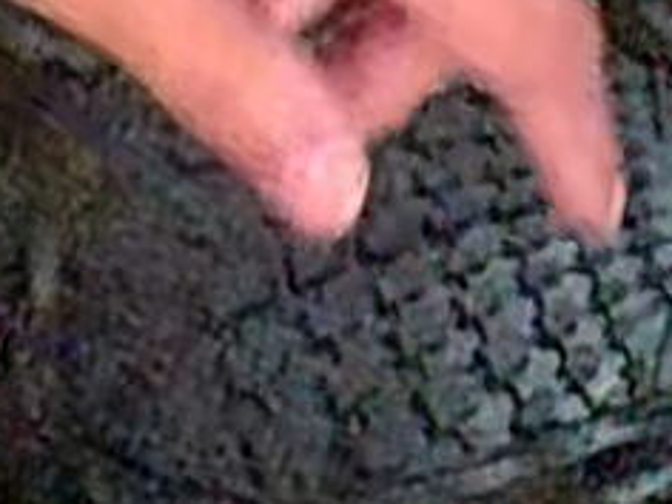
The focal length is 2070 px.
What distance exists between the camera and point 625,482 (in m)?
0.50

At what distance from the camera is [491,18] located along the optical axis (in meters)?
0.33

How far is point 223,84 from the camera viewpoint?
0.33 metres

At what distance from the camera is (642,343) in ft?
1.64

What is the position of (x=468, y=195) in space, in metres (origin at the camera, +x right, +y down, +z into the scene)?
(0.032, -0.014, 0.509)

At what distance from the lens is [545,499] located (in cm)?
49.4

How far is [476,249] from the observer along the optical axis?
506 mm

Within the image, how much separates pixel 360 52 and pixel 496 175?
0.587 feet

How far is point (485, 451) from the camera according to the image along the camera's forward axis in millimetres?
495

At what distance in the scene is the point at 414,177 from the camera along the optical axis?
1.666 feet

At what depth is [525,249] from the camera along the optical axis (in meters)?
0.51

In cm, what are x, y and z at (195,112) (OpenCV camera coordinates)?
(-2.2, -2.2, 33.5)

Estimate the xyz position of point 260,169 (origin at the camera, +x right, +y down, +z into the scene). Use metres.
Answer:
(-0.012, -0.013, 0.339)

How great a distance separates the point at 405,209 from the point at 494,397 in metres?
0.05
